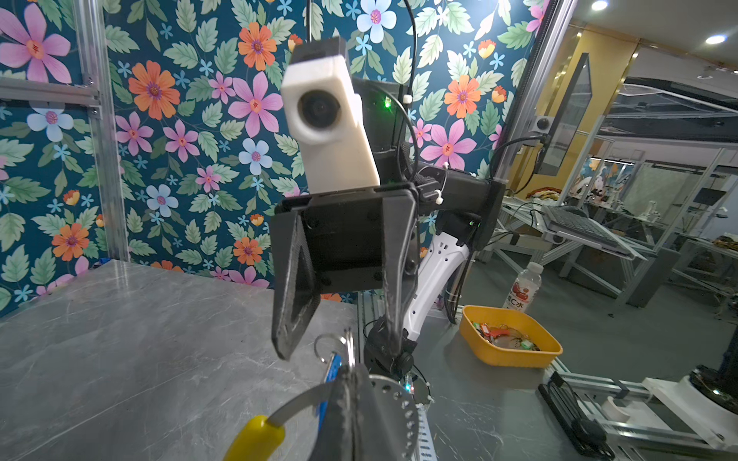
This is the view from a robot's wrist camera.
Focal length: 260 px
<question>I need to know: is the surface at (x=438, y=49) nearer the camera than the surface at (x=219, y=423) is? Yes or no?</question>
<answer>no</answer>
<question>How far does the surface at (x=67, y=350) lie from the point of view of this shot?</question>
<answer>About 47.1 centimeters.</answer>
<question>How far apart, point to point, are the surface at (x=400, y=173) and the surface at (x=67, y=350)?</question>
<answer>Around 66.2 centimeters.</answer>
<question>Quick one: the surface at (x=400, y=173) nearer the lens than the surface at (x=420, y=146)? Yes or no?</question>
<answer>yes</answer>
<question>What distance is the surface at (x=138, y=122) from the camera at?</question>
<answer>The surface at (x=138, y=122) sits about 66.5 centimeters away.</answer>
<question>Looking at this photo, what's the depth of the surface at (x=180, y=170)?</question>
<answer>About 70.6 centimeters.</answer>
